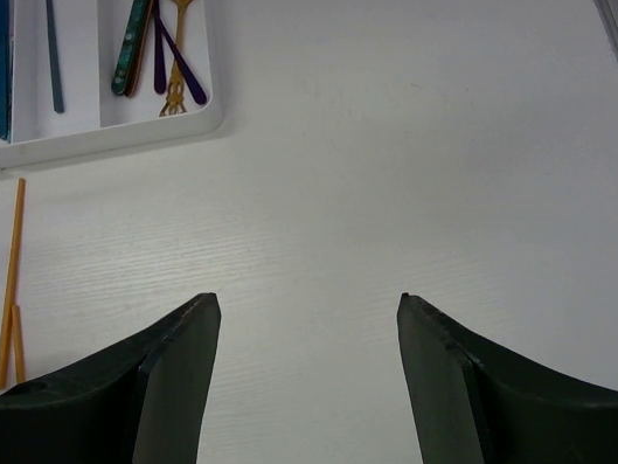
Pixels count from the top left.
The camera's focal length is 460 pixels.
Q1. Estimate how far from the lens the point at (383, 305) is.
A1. 368 mm

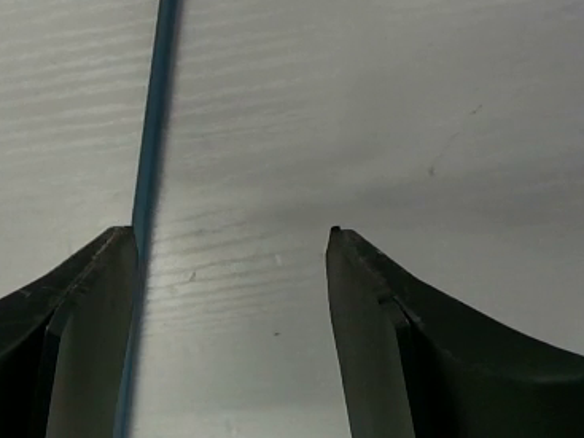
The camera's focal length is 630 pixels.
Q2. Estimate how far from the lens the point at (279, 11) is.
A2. 148 mm

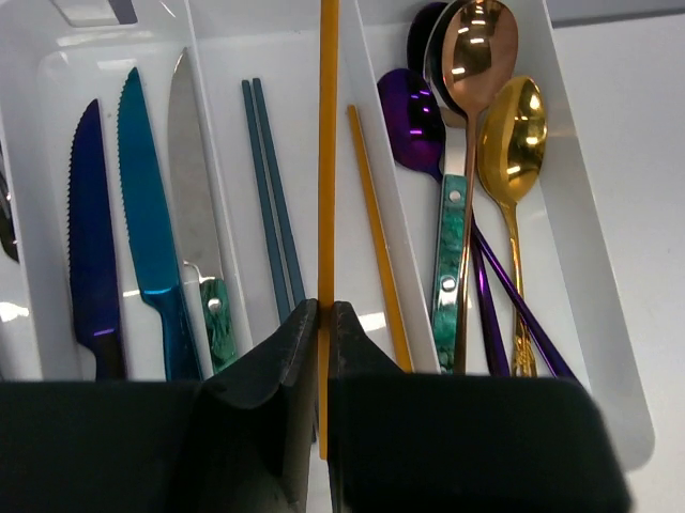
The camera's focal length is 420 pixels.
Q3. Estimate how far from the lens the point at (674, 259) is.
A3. 256 mm

